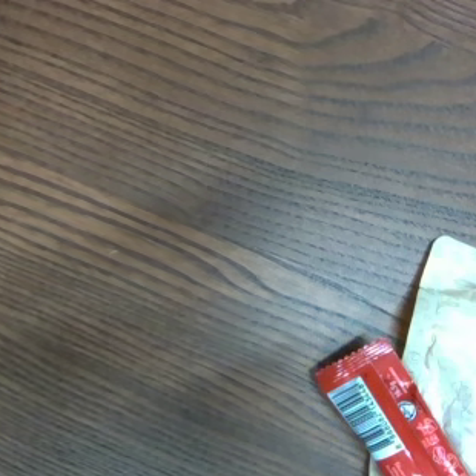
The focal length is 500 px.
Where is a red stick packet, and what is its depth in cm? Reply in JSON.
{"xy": [366, 383], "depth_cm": 20.6}
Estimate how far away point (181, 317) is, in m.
0.223
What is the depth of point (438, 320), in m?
0.208
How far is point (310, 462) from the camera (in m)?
0.218
